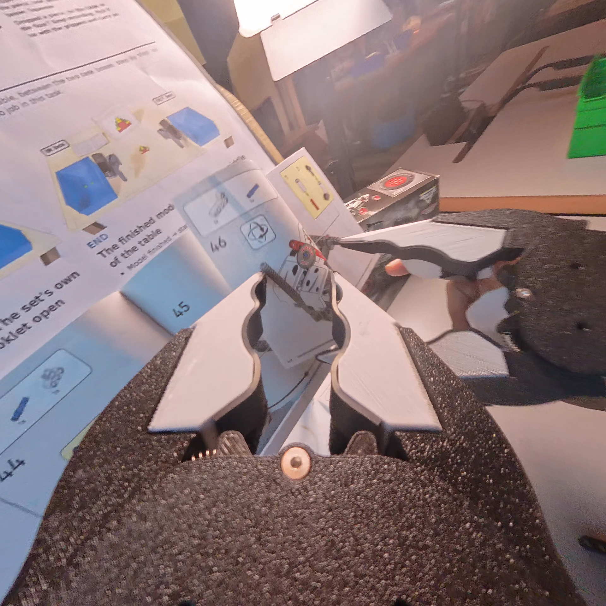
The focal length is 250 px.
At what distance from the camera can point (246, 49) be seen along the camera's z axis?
367 millimetres

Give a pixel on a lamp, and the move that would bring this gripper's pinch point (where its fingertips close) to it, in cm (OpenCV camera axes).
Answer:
(311, 32), offset (1.2, -35.6, 19.6)

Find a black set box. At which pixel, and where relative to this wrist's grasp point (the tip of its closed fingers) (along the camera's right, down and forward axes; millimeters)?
(393, 193), offset (137, -150, 230)

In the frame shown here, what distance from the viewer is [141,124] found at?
0.523 ft

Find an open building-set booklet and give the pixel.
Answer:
[203,315]

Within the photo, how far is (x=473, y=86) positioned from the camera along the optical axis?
36.69 inches

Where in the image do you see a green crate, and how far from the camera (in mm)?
(590,115), 403 mm

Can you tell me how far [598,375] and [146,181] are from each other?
0.251 metres

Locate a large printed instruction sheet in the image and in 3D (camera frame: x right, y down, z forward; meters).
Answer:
(81, 115), at (-0.127, -0.108, 0.146)

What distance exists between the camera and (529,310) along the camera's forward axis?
0.407 ft

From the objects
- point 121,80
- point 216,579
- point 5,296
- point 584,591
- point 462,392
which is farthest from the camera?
point 584,591

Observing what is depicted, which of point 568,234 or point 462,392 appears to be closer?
point 462,392

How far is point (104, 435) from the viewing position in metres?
0.060

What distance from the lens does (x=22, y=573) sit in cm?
4.2

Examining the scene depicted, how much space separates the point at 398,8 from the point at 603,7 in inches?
86.59

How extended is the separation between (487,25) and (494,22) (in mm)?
48

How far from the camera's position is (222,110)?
187 millimetres

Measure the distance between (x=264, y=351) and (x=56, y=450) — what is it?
11.0cm

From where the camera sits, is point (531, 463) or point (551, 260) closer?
point (551, 260)

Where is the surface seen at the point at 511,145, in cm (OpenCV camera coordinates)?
(46.0, -34.6, 56.0)

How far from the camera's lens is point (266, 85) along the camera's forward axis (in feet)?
1.235

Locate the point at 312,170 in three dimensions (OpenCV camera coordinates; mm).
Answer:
(9, -119, 230)
